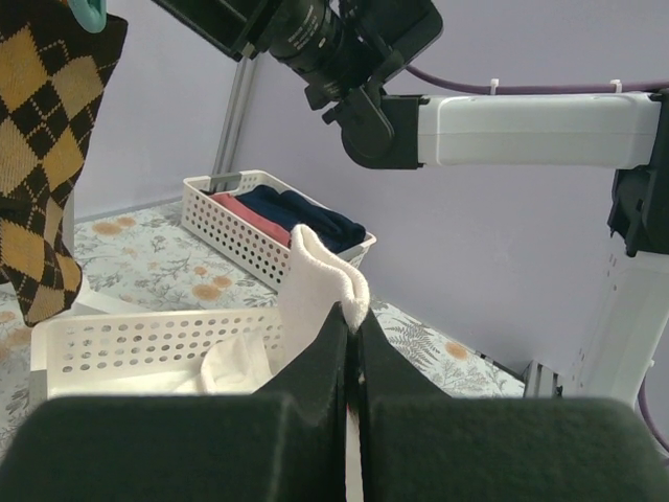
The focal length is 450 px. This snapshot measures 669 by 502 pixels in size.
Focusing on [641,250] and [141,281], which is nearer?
[641,250]

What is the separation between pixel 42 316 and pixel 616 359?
515 mm

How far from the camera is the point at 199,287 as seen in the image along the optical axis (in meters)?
0.67

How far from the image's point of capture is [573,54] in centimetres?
65.3

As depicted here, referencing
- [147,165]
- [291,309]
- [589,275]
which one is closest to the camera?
[291,309]

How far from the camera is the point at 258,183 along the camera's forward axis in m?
0.93

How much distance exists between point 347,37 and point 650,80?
0.52 metres

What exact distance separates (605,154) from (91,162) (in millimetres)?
701

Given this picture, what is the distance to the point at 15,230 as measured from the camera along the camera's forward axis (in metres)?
0.34

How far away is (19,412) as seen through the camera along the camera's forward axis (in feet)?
1.39

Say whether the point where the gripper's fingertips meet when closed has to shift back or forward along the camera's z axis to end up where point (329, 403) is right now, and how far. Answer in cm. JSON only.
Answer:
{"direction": "back", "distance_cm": 7.5}

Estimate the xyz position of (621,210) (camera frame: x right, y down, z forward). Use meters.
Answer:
(0.257, -0.036, 0.384)

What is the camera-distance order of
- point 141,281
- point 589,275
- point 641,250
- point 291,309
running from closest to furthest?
1. point 291,309
2. point 641,250
3. point 141,281
4. point 589,275

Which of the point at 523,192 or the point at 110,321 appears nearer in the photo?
the point at 110,321

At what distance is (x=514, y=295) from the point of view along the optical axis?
2.574 ft

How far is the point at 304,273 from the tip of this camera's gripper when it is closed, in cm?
2.4

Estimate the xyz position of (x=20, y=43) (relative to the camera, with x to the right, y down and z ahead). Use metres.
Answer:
(-0.194, -0.128, 0.289)

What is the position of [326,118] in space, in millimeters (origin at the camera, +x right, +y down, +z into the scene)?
(-6, -113, 386)

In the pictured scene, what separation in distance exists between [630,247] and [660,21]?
44.9 centimetres

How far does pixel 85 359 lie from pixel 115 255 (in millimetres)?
252

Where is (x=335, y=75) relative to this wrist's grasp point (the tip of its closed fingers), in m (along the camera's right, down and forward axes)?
(-0.006, -0.163, 0.219)

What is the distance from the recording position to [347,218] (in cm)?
89.3

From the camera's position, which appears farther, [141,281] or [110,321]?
[141,281]

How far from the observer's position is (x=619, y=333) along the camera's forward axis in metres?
0.39

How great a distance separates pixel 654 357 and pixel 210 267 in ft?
2.42

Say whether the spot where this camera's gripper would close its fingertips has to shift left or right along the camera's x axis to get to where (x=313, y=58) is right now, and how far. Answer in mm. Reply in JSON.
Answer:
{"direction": "left", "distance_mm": 23}

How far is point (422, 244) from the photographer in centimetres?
83.9
